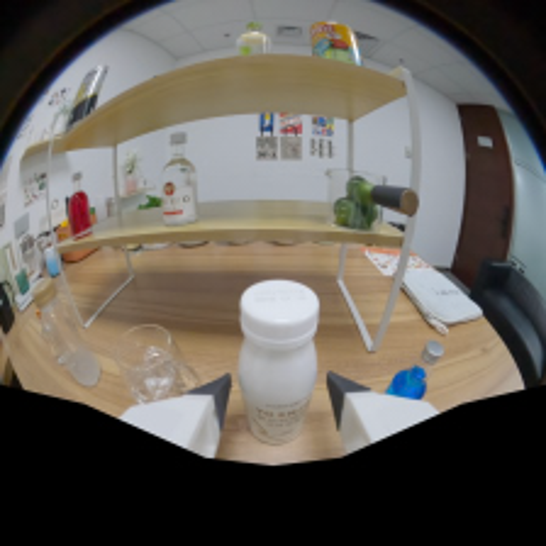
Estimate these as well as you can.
Estimate the camera's range to point column 147, row 393. (in metres) Round it. Use a full sentence.
=> The distance from the camera to point column 147, row 393 comes out to 0.14 metres.
Find the distance between point column 232, row 154 and the camera. (in metres) Round it. Use a full sentence.
=> The depth of point column 232, row 154 is 1.73 metres.
Need depth of point column 393, row 359 from the camera. (in metres) Round it. Use a full sentence.
=> The estimated depth of point column 393, row 359 from the camera is 0.24 metres.
